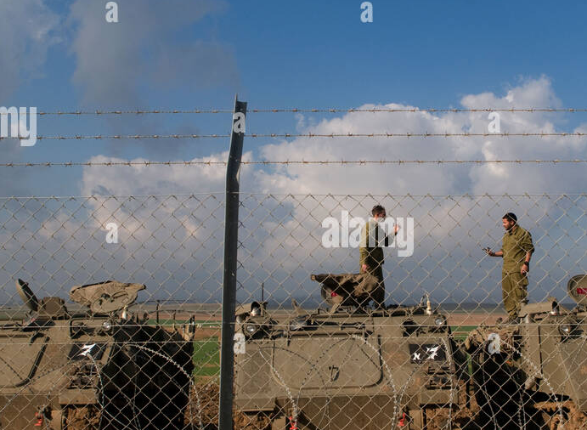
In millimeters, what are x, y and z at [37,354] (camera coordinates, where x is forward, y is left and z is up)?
(7855, 2821, -1572)

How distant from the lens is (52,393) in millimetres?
7316

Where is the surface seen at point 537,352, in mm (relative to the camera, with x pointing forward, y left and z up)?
(7400, -2755, -1549)

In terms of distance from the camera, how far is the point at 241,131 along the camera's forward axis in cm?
291

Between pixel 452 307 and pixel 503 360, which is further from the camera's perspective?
pixel 503 360

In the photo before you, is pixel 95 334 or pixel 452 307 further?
pixel 95 334

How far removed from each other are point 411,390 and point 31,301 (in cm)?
541

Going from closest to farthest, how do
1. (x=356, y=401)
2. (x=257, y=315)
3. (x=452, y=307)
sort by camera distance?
1. (x=452, y=307)
2. (x=356, y=401)
3. (x=257, y=315)

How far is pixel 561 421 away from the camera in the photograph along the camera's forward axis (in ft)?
18.8

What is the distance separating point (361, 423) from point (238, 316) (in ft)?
7.40

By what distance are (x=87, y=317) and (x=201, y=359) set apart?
1043 centimetres

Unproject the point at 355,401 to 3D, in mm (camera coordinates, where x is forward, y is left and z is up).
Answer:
(6658, -617, -1859)

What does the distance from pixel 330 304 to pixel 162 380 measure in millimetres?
2784

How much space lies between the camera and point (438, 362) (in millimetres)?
6824

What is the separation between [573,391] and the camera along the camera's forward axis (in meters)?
6.53

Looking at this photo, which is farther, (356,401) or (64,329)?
(64,329)

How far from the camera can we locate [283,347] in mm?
7195

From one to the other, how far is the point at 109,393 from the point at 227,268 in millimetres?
5333

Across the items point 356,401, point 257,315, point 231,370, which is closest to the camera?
point 231,370

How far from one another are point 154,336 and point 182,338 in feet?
4.05

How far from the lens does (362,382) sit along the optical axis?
22.1ft

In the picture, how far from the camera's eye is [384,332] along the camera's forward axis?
7225mm

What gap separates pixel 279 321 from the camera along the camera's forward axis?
6.82 m
